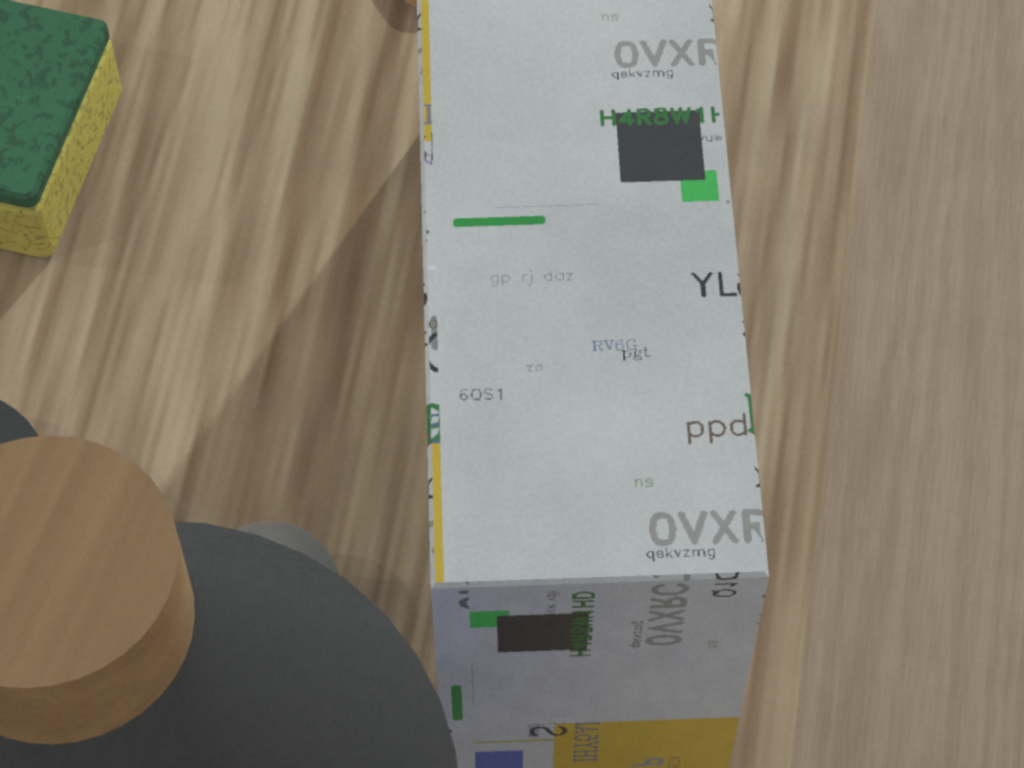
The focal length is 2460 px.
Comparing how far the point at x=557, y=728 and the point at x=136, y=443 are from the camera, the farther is the point at x=136, y=443.
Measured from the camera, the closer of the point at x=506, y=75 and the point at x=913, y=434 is the point at x=506, y=75.
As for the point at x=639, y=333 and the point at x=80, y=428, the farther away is the point at x=80, y=428.
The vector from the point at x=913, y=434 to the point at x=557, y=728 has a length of 102.5cm.
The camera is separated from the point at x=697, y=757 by 52.1cm.
